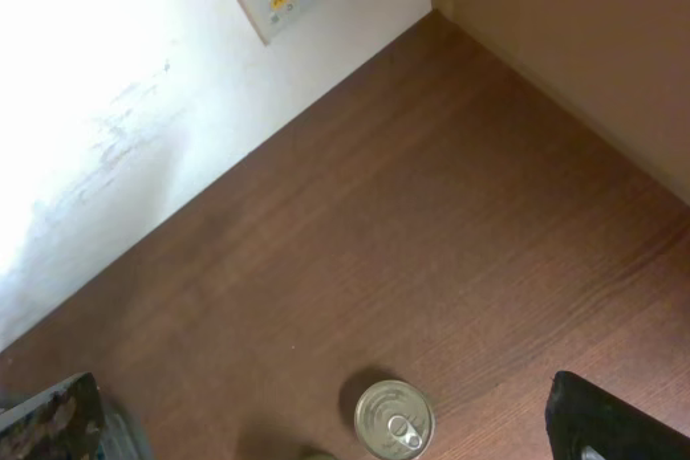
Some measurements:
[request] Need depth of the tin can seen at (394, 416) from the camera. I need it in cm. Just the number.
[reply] 41.2
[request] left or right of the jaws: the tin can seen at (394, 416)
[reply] right
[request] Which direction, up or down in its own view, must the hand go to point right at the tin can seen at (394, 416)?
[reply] down
